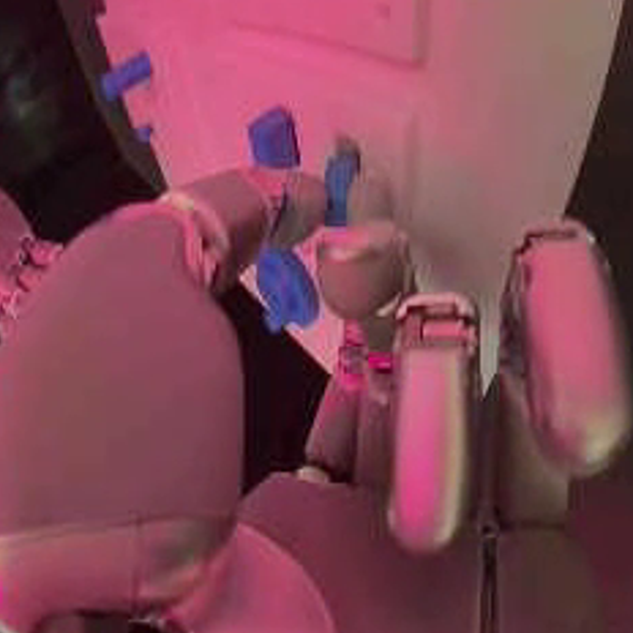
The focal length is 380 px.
**In this image, which is closer: the spot at pixel (x=571, y=69) or the spot at pixel (x=405, y=132)?**
spot at pixel (x=571, y=69)

**Of the two, the spot at pixel (x=421, y=1) and the spot at pixel (x=345, y=167), which is closest to the camera?**
spot at pixel (x=421, y=1)

**How far is the spot at pixel (x=568, y=107) from me, looking through this camera in m? Number only.**
0.076

**Need to know the nearer one: the spot at pixel (x=530, y=195) or the spot at pixel (x=459, y=216).**
spot at pixel (x=530, y=195)

**Say how far the spot at pixel (x=571, y=69) is from the spot at pixel (x=421, y=1). (Unit: m) Number only.**
0.042

